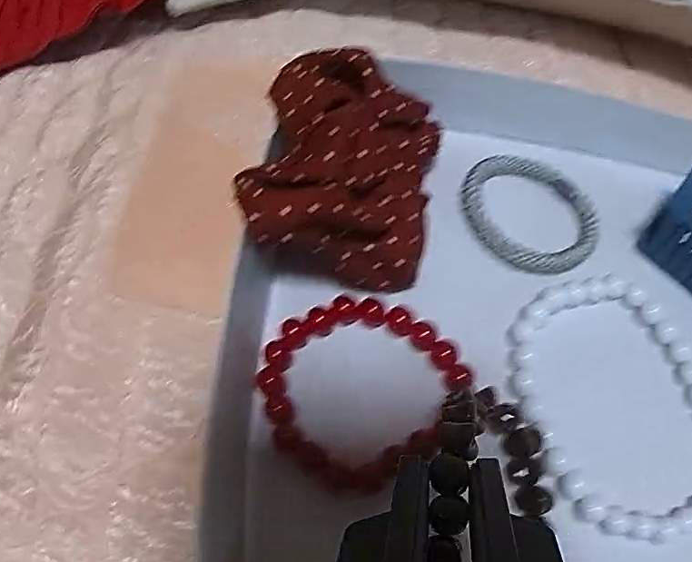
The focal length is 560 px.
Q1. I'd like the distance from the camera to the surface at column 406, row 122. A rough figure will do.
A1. 20 centimetres.

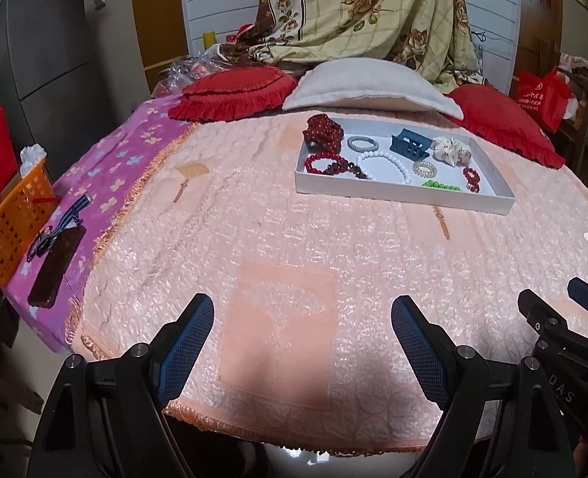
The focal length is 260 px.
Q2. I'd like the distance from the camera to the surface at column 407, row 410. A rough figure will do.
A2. 16 centimetres.

